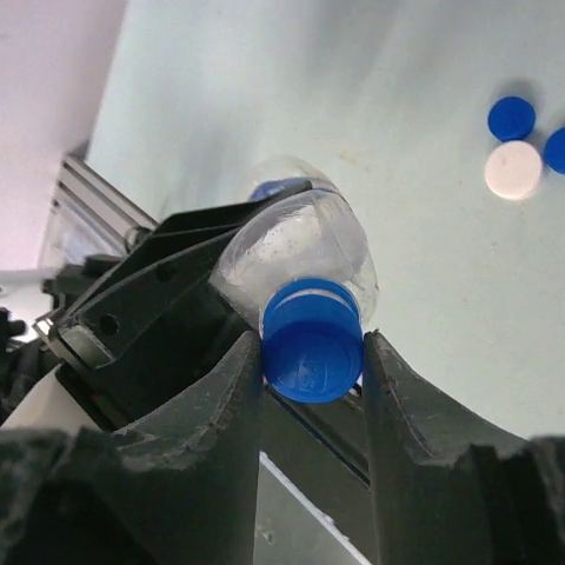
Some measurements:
Making a collage where they overlap and the real depth order is kept, which of the round blue plastic cap at 511,114 or the bottle at 285,264 goes in front?
1: the round blue plastic cap
2: the bottle
Answer:
2
Which of the two gets the larger horizontal pixel coordinate, the bottle at 285,264 or the white cap at 514,165?
1: the white cap
2: the bottle
Answer:
1
Copying the photo's arrangement of the round blue plastic cap at 511,114 and the bottle at 285,264 onto a shelf, which side would the bottle at 285,264 occupy, left or right?
1: right
2: left
Answer:
2
If depth is the z coordinate along the optical axis, pointing away from the lens, is the depth of the bottle at 285,264 higher than that of the white cap at 514,165?
1: yes
2: no
Answer:
2
